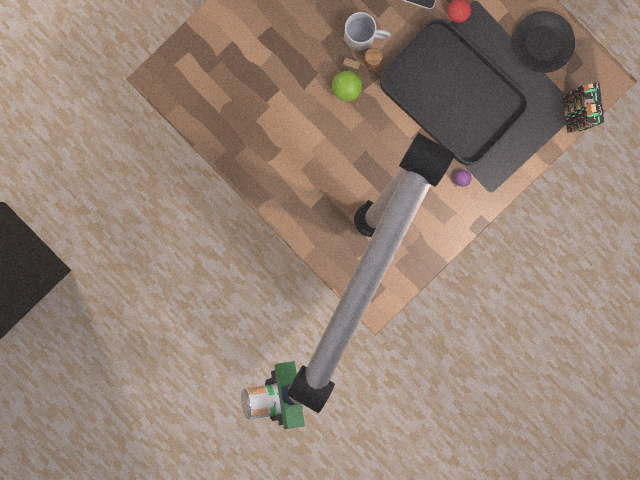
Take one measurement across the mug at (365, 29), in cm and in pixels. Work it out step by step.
Physical span ≈ 8.7 cm
Endpoints: (351, 47), (374, 20)
Span in the image = sqrt((374 - 351)^2 + (47 - 20)^2) = 35 px
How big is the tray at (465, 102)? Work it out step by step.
Physical span ≈ 32.2 cm
Endpoints: (404, 46), (502, 137)
Span in the image = sqrt((502 - 404)^2 + (137 - 46)^2) = 134 px
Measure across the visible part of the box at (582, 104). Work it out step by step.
Physical span ≈ 9.6 cm
Endpoints: (580, 86), (585, 128)
Span in the image = sqrt((585 - 580)^2 + (128 - 86)^2) = 42 px
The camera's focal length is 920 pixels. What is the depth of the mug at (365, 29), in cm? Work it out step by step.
Depth = focal length * physical span / span in the image = 920 * 8.7 / 35 = 228.7 cm
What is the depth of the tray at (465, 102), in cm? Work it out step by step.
Depth = focal length * physical span / span in the image = 920 * 32.2 / 134 = 221.1 cm
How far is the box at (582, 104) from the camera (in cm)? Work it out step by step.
Depth = focal length * physical span / span in the image = 920 * 9.6 / 42 = 210.3 cm
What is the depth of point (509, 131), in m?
2.22
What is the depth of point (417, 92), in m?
2.22
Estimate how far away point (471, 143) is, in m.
2.22
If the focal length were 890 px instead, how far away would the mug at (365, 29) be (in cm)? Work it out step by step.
Depth = focal length * physical span / span in the image = 890 * 8.7 / 35 = 221.2 cm
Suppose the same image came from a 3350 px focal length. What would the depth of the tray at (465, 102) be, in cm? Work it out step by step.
Depth = focal length * physical span / span in the image = 3350 * 32.2 / 134 = 805.0 cm
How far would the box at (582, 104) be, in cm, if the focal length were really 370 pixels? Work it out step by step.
Depth = focal length * physical span / span in the image = 370 * 9.6 / 42 = 84.6 cm
